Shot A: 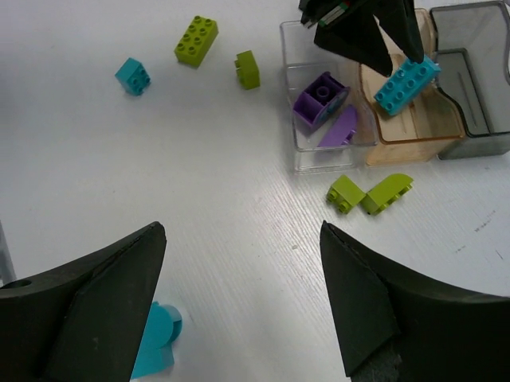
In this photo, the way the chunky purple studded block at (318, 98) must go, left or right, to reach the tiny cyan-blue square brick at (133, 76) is left.
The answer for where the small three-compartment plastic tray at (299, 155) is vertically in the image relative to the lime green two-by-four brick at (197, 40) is down.
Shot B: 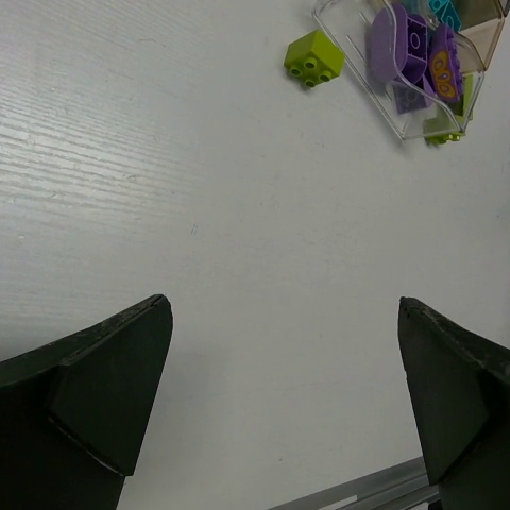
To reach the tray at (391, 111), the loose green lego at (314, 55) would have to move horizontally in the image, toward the right.
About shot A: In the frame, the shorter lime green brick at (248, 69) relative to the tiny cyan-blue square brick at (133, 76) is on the right.
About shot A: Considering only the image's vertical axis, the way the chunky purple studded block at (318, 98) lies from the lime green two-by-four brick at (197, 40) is down.
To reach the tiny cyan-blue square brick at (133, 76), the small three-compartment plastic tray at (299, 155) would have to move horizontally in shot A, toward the left.
